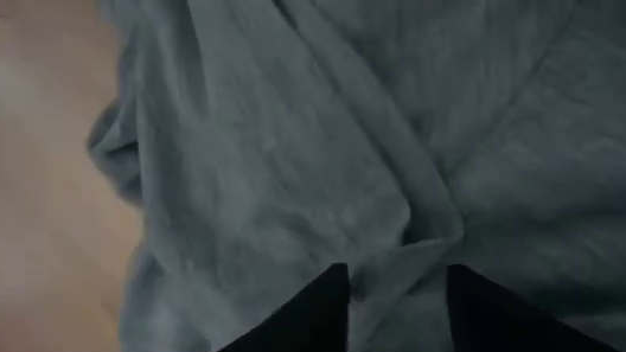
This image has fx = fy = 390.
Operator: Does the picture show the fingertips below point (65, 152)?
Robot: yes
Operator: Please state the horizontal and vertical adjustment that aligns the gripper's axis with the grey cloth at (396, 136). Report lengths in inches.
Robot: left: 0.0 in, then up: 1.4 in
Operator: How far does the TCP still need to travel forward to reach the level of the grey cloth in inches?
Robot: about 1.3 in
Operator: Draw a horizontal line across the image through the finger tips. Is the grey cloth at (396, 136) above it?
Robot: yes
